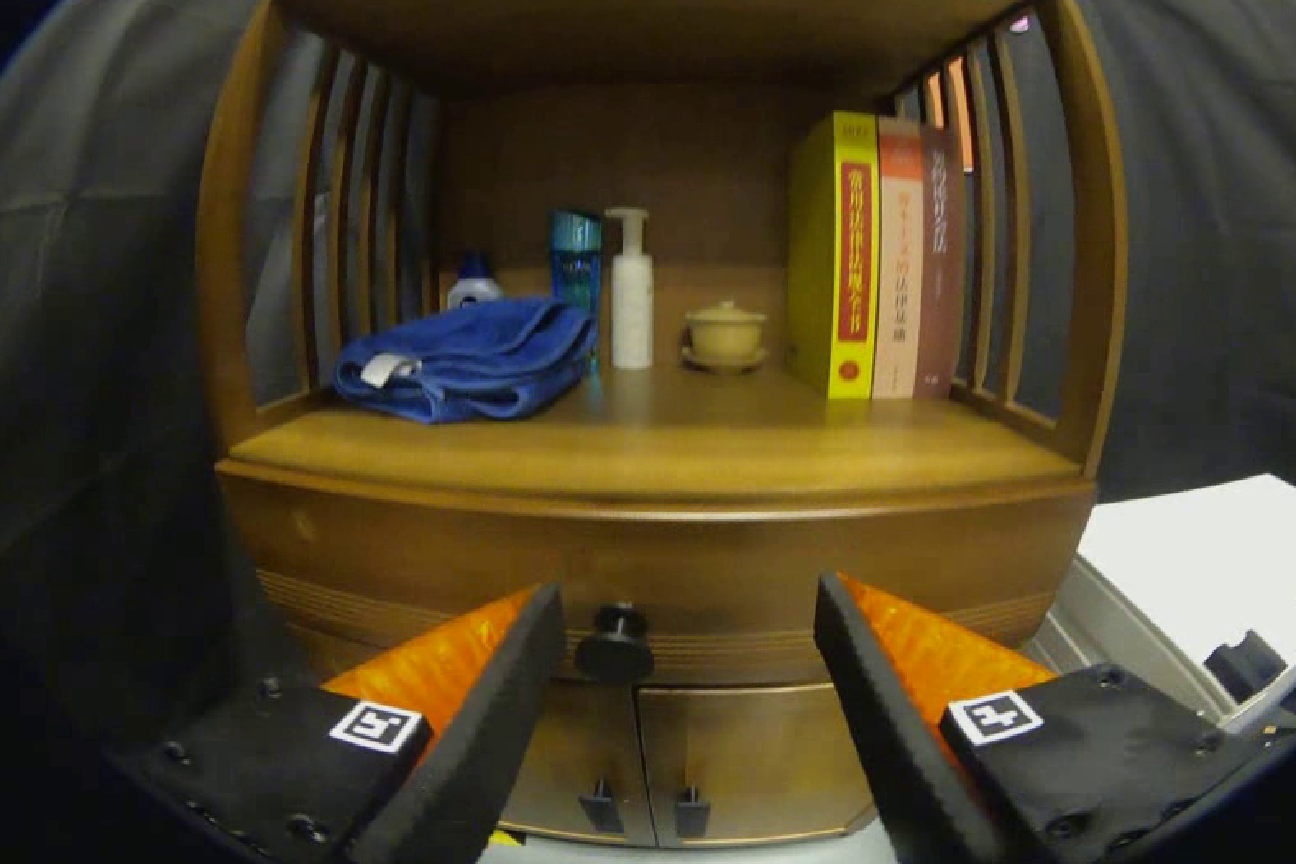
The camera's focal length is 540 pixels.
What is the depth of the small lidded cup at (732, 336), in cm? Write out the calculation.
Physical size ≈ 8.9 cm
Edge pixels: (680, 336), (764, 336)
Size in the image = 764 − 680 = 84 px
Distance = focal length × physical size ÷ size in the image = 540 × 8.9 ÷ 84 = 57.2 cm
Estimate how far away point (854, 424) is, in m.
0.384
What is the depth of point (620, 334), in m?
0.595
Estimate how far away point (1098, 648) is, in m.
0.321
